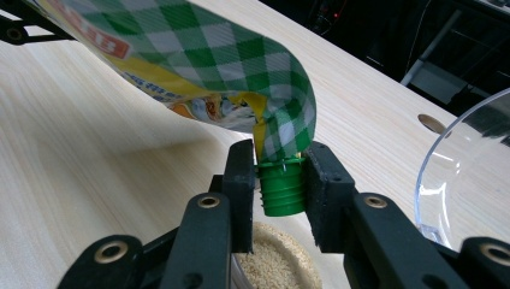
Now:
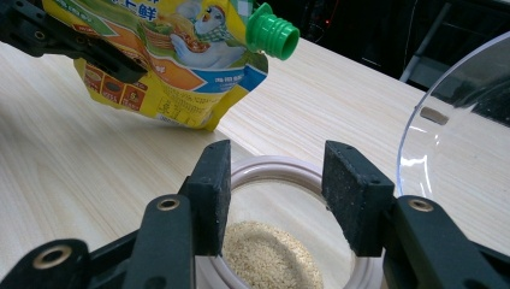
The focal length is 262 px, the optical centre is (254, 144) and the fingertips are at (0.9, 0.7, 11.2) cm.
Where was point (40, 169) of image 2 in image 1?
[40, 146]
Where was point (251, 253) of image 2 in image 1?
[258, 256]
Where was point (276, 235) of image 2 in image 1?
[280, 238]
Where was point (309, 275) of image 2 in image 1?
[310, 280]
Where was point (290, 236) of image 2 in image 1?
[293, 240]
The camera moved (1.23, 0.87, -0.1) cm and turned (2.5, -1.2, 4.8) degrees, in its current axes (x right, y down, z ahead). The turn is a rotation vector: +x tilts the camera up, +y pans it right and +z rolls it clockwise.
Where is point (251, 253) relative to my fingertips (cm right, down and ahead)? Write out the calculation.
Match in image 1: (258, 256)
Lens distortion: small
Corrected for the turn = (258, 256) rotated by (-2.5, 1.2, -4.8) degrees = (274, 269)
Parallax in x = 274 − 251 = 23 px
Pixels from centre = 274 − 254 = 20 px
Depth = (focal length × move right − pixels from centre × move ahead) / parallax = (262 × 1.23 − 20 × (-0.1)) / 23 = (322.26 − (-2)) / 23 = 324.26 / 23 = 14.1 cm
Right of the camera = (x − centre x) × depth / focal length = (251 − 254) × 14.1 / 262 = -0.2 cm
Down from the camera = (y − centre y) × depth / focal length = (253 − 144) × 14.1 / 262 = 5.9 cm
From the fingertips = (right, down, depth) − fingertips = (-0.2, 5.9, 14.1) − (0.9, 0.7, 11.2) = (-1.1, 5.2, 2.9) cm
Would closing now pinch that exact spot? no
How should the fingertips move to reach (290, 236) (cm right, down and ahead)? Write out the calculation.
Match in image 1: (293, 240)
Lens distortion: small
Corrected for the turn = (293, 240) rotated by (-2.5, 1.2, -4.8) degrees = (308, 250)
Parallax in x = 308 − 290 = 18 px
Pixels from centre = 308 − 254 = 54 px
Depth = (focal length × move right − pixels from centre × move ahead) / parallax = (262 × 1.23 − 54 × (-0.1)) / 18 = (322.26 − (-5.4)) / 18 = 327.66 / 18 = 18.2 cm
Right of the camera = (x − centre x) × depth / focal length = (290 − 254) × 18.2 / 262 = 2.5 cm
Down from the camera = (y − centre y) × depth / focal length = (236 − 144) × 18.2 / 262 = 6.4 cm
From the fingertips = (right, down, depth) − fingertips = (2.5, 6.4, 18.2) − (0.9, 0.7, 11.2) = (1.6, 5.7, 7.0) cm
Would closing now pinch that exact spot? no
